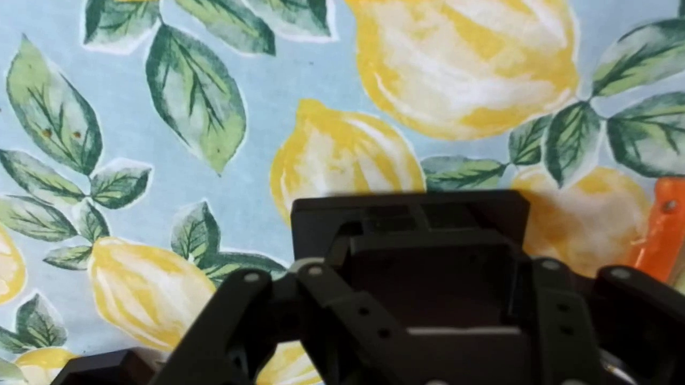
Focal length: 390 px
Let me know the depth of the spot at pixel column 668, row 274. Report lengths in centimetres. approx. 18.1 cm
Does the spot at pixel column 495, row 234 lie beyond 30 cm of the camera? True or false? false
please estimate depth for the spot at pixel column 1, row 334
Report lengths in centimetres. approx. 22.4 cm
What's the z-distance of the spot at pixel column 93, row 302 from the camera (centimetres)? approx. 20.9 cm
